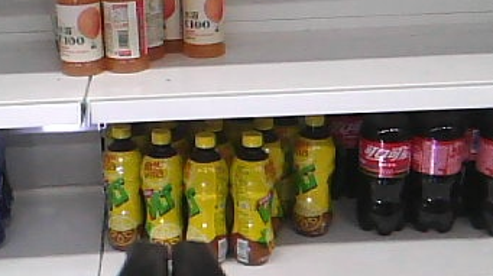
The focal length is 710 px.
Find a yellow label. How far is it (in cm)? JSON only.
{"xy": [162, 181], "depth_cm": 93.3}
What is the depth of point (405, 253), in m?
1.10
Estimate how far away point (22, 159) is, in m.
1.16
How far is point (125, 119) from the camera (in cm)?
83.8
